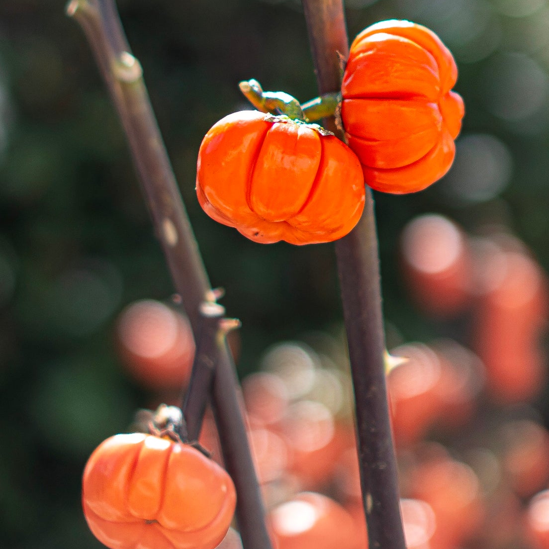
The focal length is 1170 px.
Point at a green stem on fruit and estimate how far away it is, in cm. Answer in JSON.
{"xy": [271, 100], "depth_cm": 34.4}
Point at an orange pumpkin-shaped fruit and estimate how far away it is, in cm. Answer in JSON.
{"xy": [401, 105], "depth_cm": 32.9}
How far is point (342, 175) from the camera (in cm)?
32.4
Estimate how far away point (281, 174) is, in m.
0.325
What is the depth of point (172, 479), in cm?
35.8
